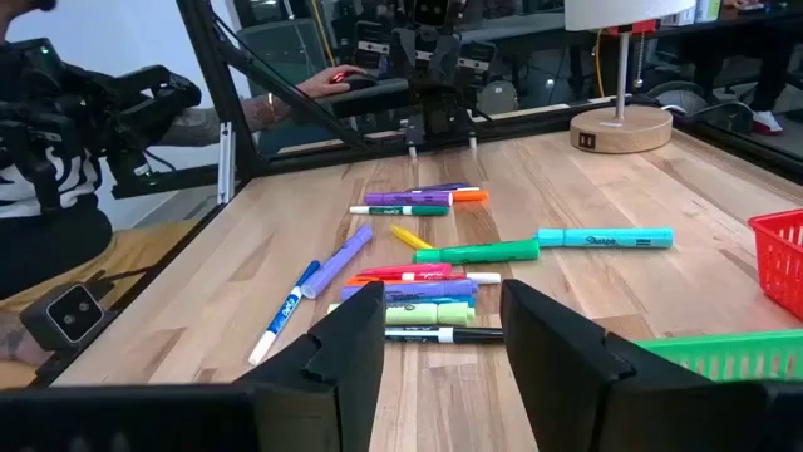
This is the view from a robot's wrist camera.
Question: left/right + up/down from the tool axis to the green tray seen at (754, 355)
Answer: Shift 15.8 centimeters right and 7.3 centimeters down.

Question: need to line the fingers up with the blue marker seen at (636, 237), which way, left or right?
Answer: Right for the blue marker seen at (636, 237).

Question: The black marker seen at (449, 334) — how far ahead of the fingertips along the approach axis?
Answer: Looks like 16.0 centimeters.

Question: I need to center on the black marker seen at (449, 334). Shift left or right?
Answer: It's right for the black marker seen at (449, 334).

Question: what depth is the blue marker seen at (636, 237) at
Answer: I'd estimate 36.5 centimeters.

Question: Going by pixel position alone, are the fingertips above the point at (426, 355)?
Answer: Yes.

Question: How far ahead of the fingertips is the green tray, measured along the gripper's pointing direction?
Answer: About 6.8 centimeters, forward only.

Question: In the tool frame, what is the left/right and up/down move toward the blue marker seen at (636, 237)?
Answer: Move the gripper 19.2 centimeters right and 8.1 centimeters down.

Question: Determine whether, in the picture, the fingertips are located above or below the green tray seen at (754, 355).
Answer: In the picture, the fingertips are above the green tray seen at (754, 355).

